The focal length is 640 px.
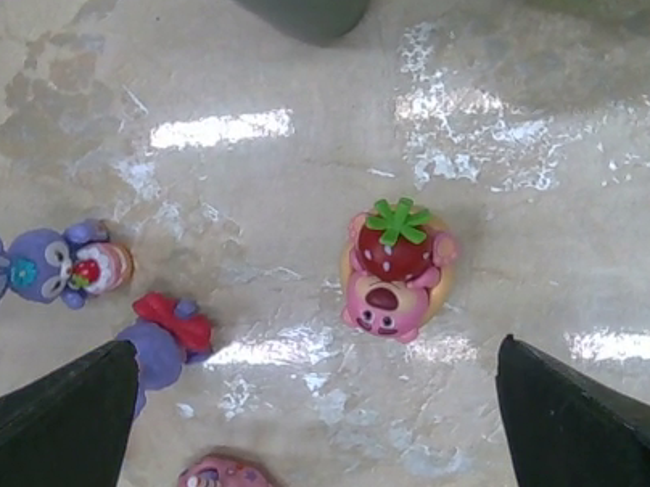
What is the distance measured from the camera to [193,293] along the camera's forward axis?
33.9 centimetres

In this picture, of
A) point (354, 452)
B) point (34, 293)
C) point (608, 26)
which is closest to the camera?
point (608, 26)

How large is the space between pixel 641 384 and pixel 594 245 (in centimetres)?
6.9

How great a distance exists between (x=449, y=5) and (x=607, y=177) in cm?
10.5

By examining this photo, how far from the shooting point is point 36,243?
307 mm

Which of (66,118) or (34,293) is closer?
(34,293)

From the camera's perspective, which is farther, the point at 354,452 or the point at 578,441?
the point at 354,452

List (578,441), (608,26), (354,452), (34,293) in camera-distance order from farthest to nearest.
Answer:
(354,452) → (34,293) → (608,26) → (578,441)

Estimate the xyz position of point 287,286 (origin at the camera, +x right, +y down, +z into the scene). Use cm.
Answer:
(-1.9, 2.3, 32.5)

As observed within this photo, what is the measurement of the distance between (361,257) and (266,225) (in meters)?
0.076

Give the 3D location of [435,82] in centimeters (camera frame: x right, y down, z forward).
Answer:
(5.1, -7.4, 29.7)

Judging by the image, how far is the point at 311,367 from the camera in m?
0.327

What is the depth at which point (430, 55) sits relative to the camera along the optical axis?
0.973 ft

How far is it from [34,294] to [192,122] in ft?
0.380

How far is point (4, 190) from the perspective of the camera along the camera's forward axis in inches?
14.19

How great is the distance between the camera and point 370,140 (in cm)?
30.7

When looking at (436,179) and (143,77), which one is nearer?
(436,179)

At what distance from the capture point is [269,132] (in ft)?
1.047

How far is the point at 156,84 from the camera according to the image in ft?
1.086

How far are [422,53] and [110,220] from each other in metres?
0.185

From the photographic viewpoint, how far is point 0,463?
3.33 inches

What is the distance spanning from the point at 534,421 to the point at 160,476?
28.9 centimetres

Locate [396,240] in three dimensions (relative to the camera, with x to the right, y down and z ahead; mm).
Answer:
(29, -1, 255)
